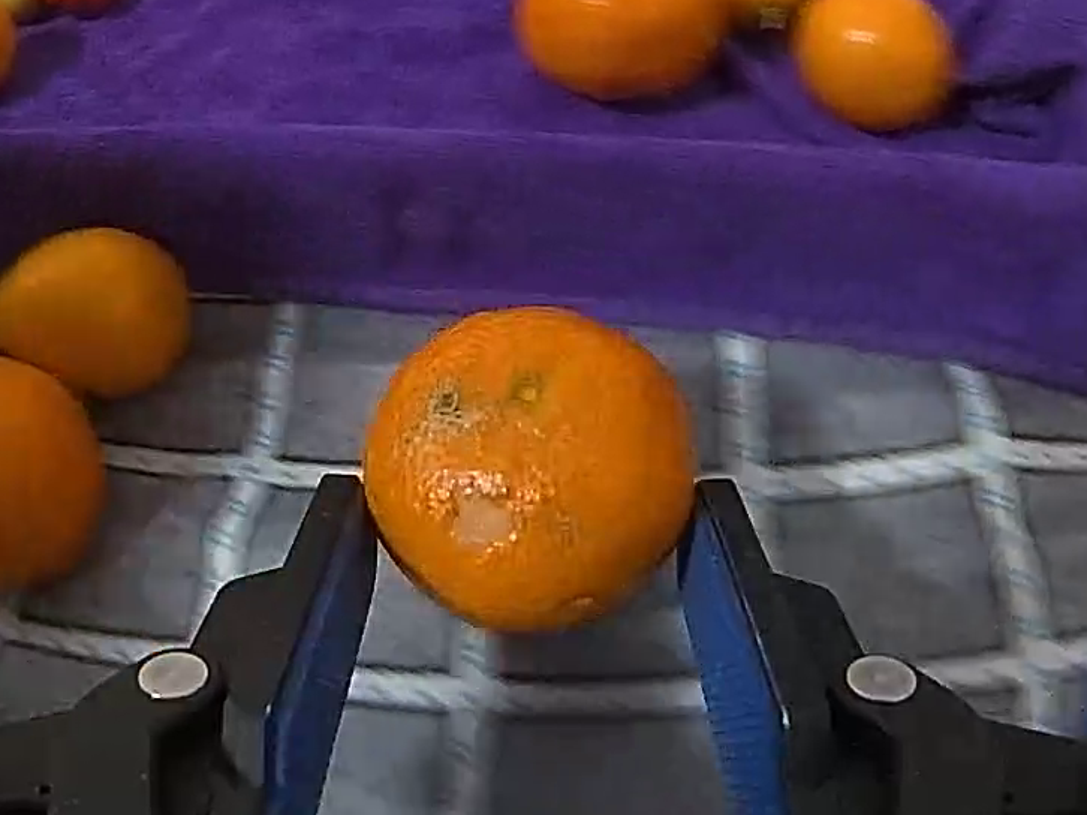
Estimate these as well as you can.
Suppose scene points in front of the lens get negative z values. Which object's z is the minimum of the two, the big orange at column 622, row 3 or the large orange at column 529, row 442? the big orange
If y grows downward from the top of the photo, does the large orange at column 529, row 442 have a bigger y than the big orange at column 622, row 3? yes
